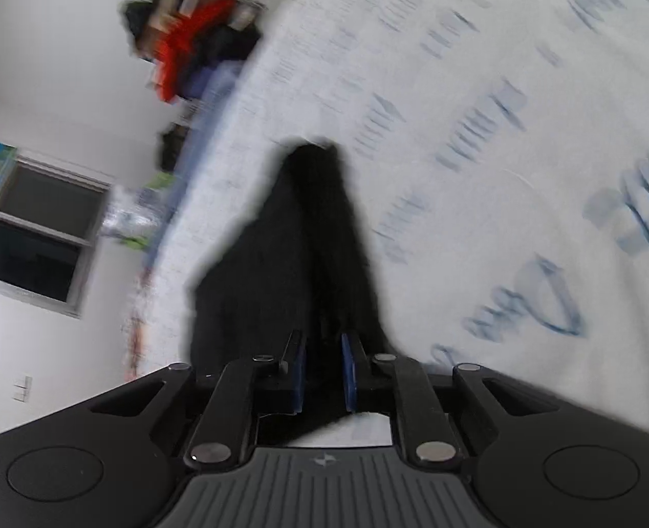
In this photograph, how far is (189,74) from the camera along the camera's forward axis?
1807 millimetres

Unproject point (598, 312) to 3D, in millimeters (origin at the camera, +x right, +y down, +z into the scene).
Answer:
(67, 12, 76)

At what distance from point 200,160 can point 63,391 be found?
1841mm

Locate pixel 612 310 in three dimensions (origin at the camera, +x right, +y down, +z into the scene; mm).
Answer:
(69, 12, 72)

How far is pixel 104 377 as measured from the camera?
7.016 ft

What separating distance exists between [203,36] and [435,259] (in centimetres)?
206.8

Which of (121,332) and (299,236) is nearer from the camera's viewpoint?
(299,236)

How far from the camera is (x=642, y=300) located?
6.4 cm

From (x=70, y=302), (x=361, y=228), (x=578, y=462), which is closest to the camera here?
(x=578, y=462)

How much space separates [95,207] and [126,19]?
4.909 ft

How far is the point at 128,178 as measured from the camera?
2.888 metres

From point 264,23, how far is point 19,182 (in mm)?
2336

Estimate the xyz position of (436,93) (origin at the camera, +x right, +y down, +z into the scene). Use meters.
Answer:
(0.050, -0.076, 0.155)

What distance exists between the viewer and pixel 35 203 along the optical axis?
2354 mm

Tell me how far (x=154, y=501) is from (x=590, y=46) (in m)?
0.157

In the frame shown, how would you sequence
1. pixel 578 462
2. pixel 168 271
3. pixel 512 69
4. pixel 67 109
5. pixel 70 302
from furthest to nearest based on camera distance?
pixel 67 109
pixel 70 302
pixel 168 271
pixel 512 69
pixel 578 462

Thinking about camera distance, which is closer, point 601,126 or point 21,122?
point 601,126

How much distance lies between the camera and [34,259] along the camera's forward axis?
2200 mm

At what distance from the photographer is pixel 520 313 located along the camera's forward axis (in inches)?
3.90

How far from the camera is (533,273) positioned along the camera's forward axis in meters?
0.098

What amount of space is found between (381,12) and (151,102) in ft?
10.368

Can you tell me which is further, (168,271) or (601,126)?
(168,271)

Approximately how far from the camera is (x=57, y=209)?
2.448 meters
